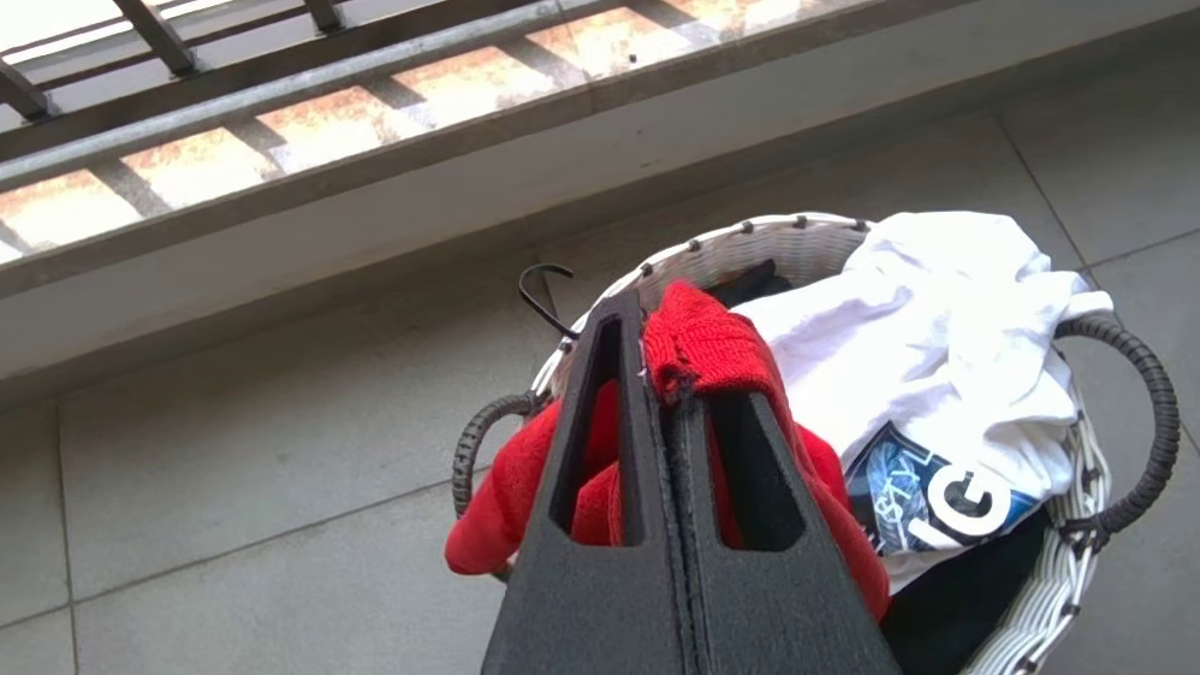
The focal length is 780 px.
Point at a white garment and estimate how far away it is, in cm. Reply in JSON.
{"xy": [910, 341], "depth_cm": 52.4}
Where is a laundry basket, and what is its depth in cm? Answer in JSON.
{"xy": [808, 242], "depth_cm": 58.7}
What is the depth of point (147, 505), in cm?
90.1
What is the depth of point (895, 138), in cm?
99.2
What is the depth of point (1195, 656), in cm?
76.9
